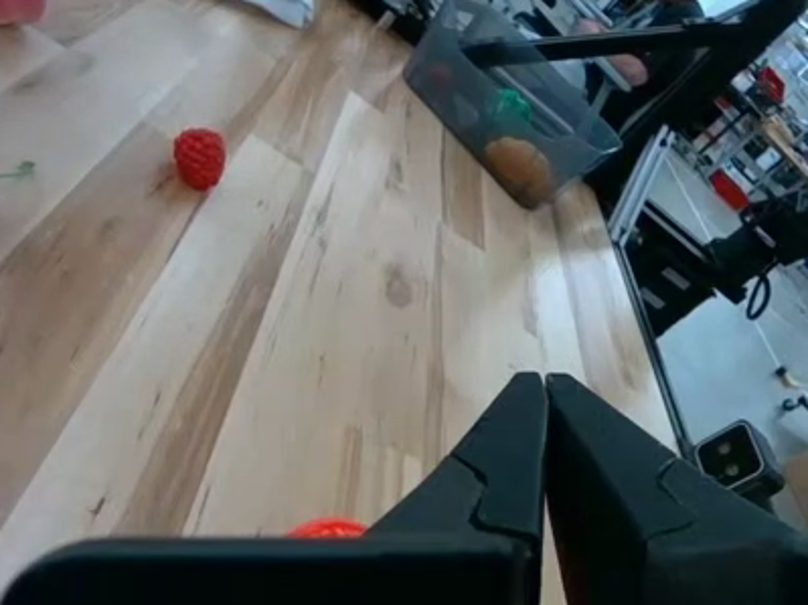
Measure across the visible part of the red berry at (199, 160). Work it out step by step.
Actual size: about 2.8 cm
Endpoints: (199, 128), (199, 189)
Apparent size = 189 - 128 = 61 px
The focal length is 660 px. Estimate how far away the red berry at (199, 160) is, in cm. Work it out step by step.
Depth = focal length * actual size / apparent size = 660 * 2.8 / 61 = 30.3 cm
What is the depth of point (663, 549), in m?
0.06
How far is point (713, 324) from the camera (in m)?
3.98
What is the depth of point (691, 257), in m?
0.87
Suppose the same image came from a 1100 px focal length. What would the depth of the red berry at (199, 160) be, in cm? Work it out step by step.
Depth = focal length * actual size / apparent size = 1100 * 2.8 / 61 = 50.5 cm
